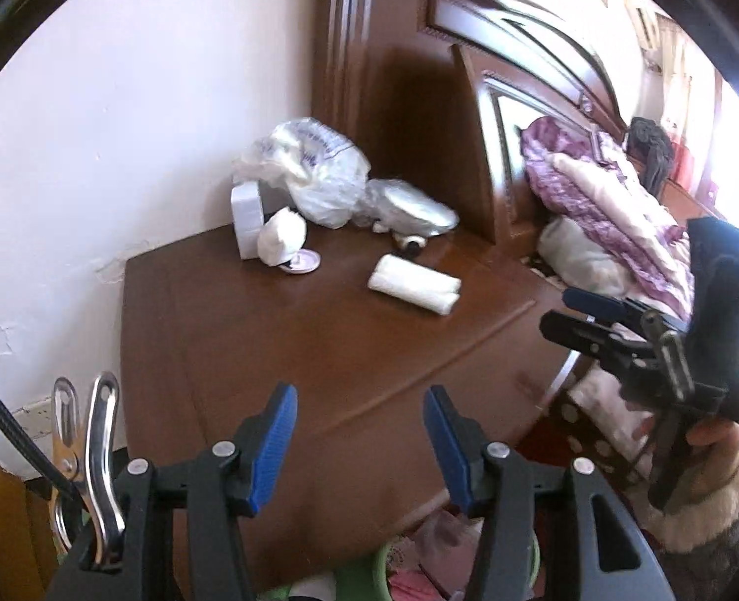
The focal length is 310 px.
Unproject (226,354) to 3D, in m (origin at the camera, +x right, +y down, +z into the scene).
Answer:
(-0.108, 0.041, 0.209)

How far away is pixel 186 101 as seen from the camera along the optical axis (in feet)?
0.827

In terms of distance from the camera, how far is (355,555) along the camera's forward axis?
0.375 feet

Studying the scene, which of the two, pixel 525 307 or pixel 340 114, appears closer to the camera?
pixel 525 307

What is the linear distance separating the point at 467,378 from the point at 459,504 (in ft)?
0.513

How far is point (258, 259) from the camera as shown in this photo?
1.024 ft

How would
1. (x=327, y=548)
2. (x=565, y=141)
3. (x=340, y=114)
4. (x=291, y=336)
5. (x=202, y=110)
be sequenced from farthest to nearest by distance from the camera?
(x=565, y=141)
(x=340, y=114)
(x=202, y=110)
(x=291, y=336)
(x=327, y=548)

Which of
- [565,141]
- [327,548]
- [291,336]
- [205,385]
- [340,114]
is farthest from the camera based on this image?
[565,141]

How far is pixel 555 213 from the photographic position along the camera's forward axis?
1.452ft

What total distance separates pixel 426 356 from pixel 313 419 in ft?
0.320

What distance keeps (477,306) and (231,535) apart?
274 mm

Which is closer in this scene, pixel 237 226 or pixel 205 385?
pixel 205 385

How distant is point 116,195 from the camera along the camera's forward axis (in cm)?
25.7

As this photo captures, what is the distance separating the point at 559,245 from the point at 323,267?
1.266ft

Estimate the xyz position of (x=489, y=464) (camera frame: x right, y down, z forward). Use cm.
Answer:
(3.3, 4.4, 6.8)

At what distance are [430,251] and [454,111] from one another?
0.220 m

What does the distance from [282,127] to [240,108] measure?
81mm

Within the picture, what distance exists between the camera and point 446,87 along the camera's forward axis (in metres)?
0.356

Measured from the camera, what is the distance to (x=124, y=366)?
0.183m

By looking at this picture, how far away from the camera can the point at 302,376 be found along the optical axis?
0.663 feet

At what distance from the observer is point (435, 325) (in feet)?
0.831

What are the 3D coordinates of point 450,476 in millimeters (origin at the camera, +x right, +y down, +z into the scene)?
(24, 50, 74)
